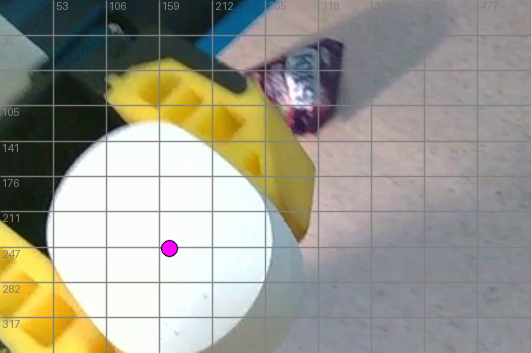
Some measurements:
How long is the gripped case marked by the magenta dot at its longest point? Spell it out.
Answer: Two inches
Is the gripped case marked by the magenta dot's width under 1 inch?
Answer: No
